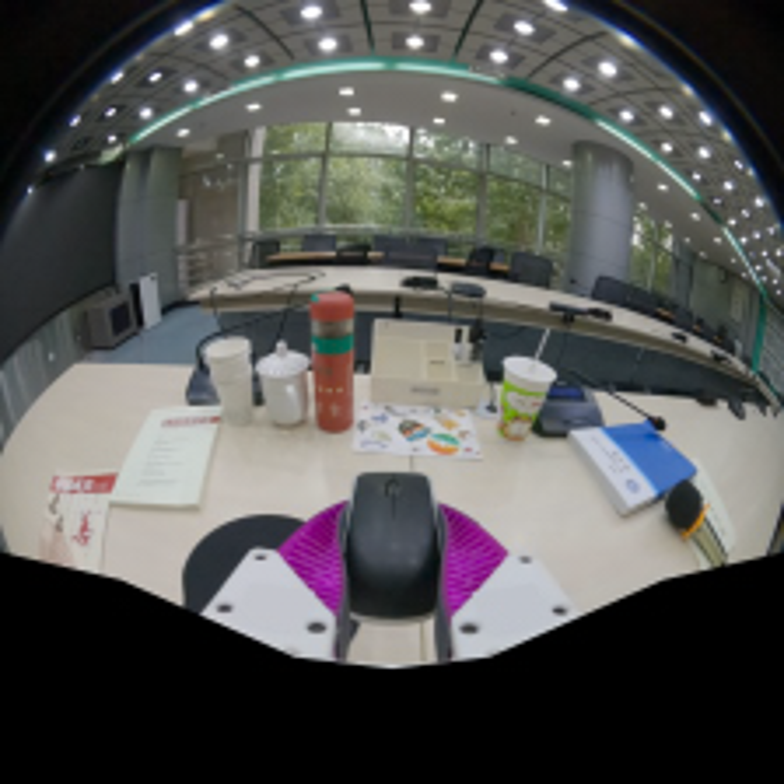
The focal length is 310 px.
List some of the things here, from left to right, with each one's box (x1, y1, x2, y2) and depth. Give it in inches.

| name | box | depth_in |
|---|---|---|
| white paper booklet | [112, 406, 220, 508] | 14.9 |
| white paper cup | [203, 336, 252, 378] | 17.1 |
| white paper cup | [214, 371, 252, 427] | 18.8 |
| white lidded mug | [256, 340, 308, 427] | 17.9 |
| red thermos bottle | [312, 290, 354, 434] | 16.5 |
| colorful sticker sheet | [354, 402, 483, 458] | 20.7 |
| beige storage box | [371, 318, 486, 410] | 24.1 |
| white paper cup | [497, 357, 556, 441] | 17.3 |
| blue white book | [570, 420, 696, 514] | 16.2 |

